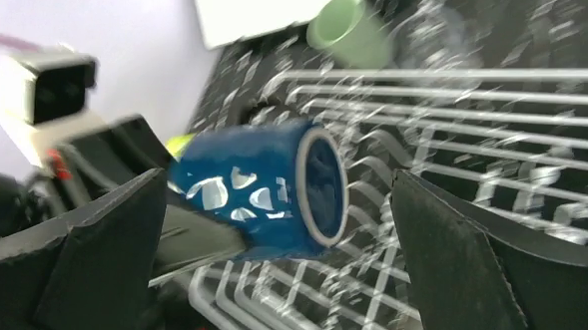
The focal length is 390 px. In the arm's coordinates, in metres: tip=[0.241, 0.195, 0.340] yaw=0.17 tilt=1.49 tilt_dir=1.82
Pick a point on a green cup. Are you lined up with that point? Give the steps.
Green cup: at (348, 32)
Spot straight below the gripper: (516, 296)
Error right in the picture ≈ -0.068 m
Error up in the picture ≈ 0.297 m
Picture right, in the arm's axes = (cos(yaw), sin(yaw)) = (cos(0.17), sin(0.17)) = (0.986, 0.169)
Picture up, in the arm's axes = (-sin(yaw), cos(yaw)) = (-0.169, 0.986)
Move = error right × picture right + error up × picture up = -0.068 × (0.986, 0.169) + 0.297 × (-0.169, 0.986) = (-0.117, 0.281) m
New position = tip + move = (0.241, 0.195) + (-0.117, 0.281) = (0.124, 0.476) m
Length of the move = √((-0.117)² + 0.281²) = 0.304 m
Lined up (within 0.02 m)? 0.304 ≥ 0.02, so no
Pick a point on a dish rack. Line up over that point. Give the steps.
Dish rack: at (503, 139)
Spot straight below the gripper: (516, 296)
Error right in the picture ≈ 0.036 m (measured in the arm's xy plane; from this camera angle, the point appears left of the landing spot)
Error up in the picture ≈ 0.150 m
Picture right, in the arm's axes = (cos(yaw), sin(yaw)) = (cos(0.17), sin(0.17)) = (0.986, 0.169)
Picture up, in the arm's axes = (-sin(yaw), cos(yaw)) = (-0.169, 0.986)
Move = error right × picture right + error up × picture up = 0.036 × (0.986, 0.169) + 0.150 × (-0.169, 0.986) = (0.010, 0.154) m
New position = tip + move = (0.241, 0.195) + (0.010, 0.154) = (0.251, 0.349) m
Length of the move = √(0.010² + 0.154²) = 0.154 m
Lined up before moving (within 0.02 m)? 0.154 ≥ 0.02, so no
